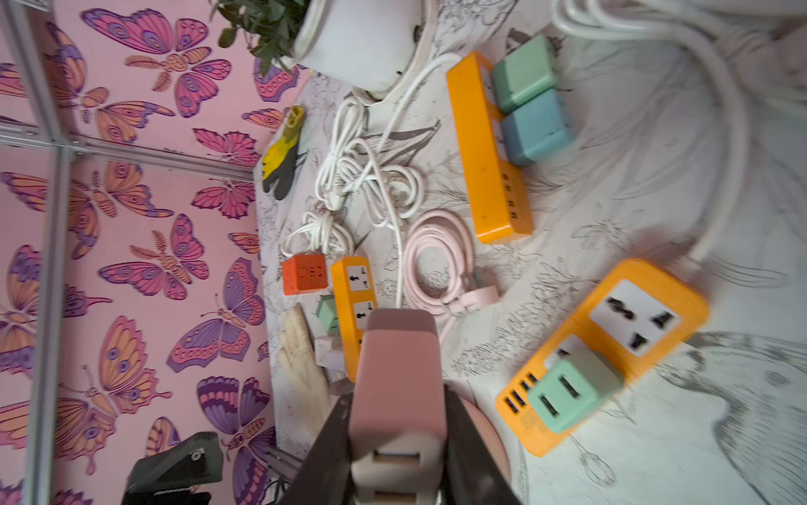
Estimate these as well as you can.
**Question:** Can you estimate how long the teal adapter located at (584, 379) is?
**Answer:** 5.5 centimeters

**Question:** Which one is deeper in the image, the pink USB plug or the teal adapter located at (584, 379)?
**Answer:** The teal adapter

